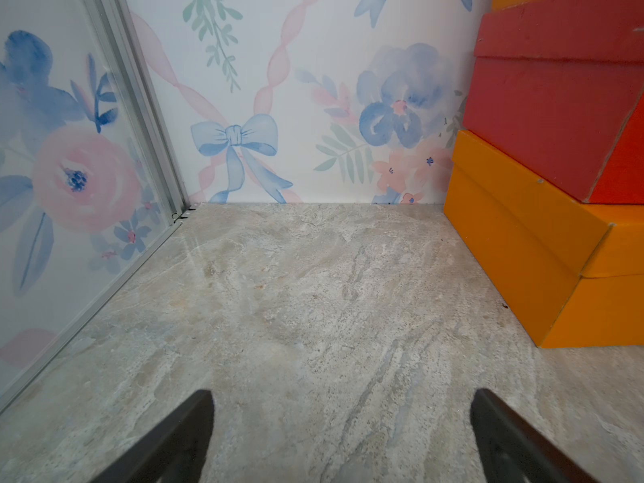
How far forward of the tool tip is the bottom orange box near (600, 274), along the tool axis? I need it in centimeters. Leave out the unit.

9.7

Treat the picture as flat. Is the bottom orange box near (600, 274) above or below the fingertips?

above

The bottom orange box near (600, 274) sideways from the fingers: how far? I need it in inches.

7.0 to the right

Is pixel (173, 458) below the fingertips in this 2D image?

yes

